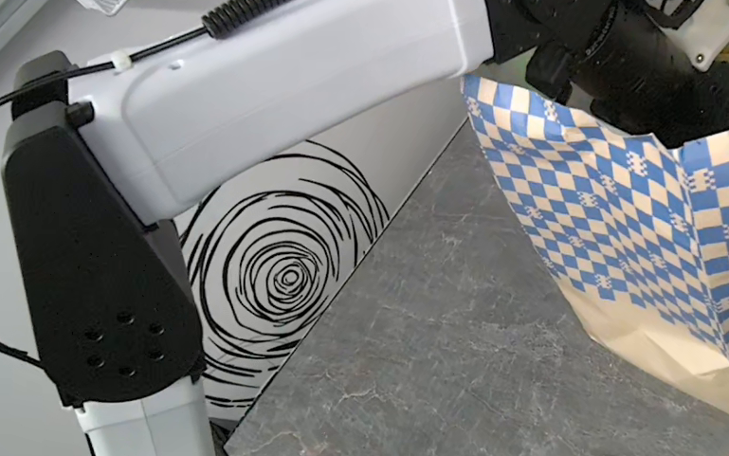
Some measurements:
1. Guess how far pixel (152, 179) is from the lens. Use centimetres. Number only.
29.6
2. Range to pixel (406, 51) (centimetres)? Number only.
30.8
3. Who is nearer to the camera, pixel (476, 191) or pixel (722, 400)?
pixel (722, 400)
